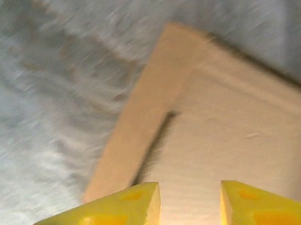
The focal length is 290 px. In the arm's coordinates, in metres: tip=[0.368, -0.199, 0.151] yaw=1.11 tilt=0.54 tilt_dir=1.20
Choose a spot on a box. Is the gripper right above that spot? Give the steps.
Box: at (239, 133)
Going straight down, the gripper lands at: (91, 77)
Offset right in the image ≈ 0.089 m
Offset up in the image ≈ -0.044 m
Image right, in the arm's axes = (cos(yaw), sin(yaw)) = (cos(1.11), sin(1.11)) = (0.445, 0.896)
Image up, in the arm's axes = (-sin(yaw), cos(yaw)) = (-0.896, 0.445)
Move = offset right × image right + offset up × image up = 0.089 × (0.445, 0.896) + (-0.044) × (-0.896, 0.445) = (0.079, 0.060) m
Target = tip + move = (0.368, -0.199) + (0.079, 0.060) = (0.447, -0.139) m
Distance to move = √(0.079² + 0.060²) = 0.099 m
Lined up (within 0.02 m)? 0.099 ≥ 0.02, so no
